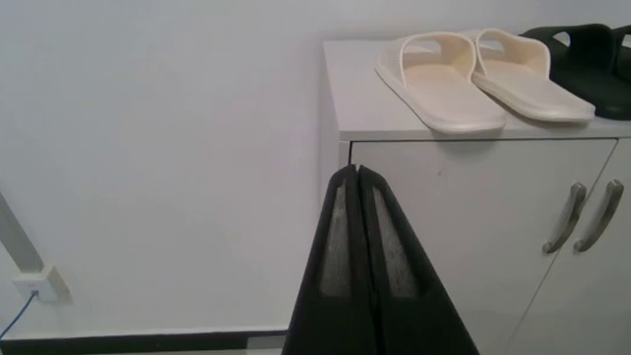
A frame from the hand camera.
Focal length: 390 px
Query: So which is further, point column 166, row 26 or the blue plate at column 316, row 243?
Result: No blue plate visible.
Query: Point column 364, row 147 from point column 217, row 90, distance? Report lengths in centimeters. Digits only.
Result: 32.4
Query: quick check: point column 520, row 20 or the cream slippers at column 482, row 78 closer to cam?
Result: cream slippers at column 482, row 78
